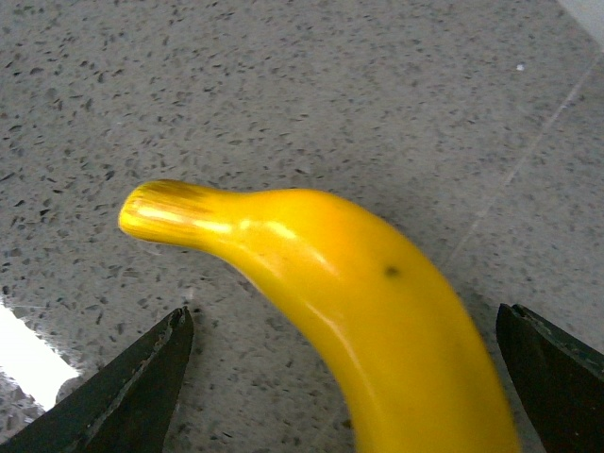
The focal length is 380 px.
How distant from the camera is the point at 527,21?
172mm

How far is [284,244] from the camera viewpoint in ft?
0.298

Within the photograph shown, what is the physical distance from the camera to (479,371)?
86 mm

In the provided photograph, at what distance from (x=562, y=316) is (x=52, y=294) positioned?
17.0cm

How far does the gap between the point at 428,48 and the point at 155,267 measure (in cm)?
13.5

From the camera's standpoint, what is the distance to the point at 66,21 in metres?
0.119

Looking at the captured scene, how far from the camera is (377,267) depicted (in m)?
0.087

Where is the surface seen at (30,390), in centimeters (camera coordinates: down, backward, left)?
(4.1, -9.5, 6.9)

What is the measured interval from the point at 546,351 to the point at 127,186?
0.117 meters

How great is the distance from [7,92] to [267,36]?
84 millimetres

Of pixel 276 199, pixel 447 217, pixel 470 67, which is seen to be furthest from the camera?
pixel 470 67

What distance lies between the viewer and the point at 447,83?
0.151 m

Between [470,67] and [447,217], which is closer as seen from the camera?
[447,217]

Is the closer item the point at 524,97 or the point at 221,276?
the point at 221,276

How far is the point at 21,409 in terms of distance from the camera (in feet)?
0.307

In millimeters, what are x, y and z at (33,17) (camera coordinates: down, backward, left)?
(-67, -117, 85)

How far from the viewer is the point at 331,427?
0.359ft

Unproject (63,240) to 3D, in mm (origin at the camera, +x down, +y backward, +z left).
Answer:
(3, -105, 67)

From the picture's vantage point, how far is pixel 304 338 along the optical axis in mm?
113

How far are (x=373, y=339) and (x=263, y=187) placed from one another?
0.061 meters

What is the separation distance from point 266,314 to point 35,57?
0.106m

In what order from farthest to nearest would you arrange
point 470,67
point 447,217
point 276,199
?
point 470,67 > point 447,217 > point 276,199
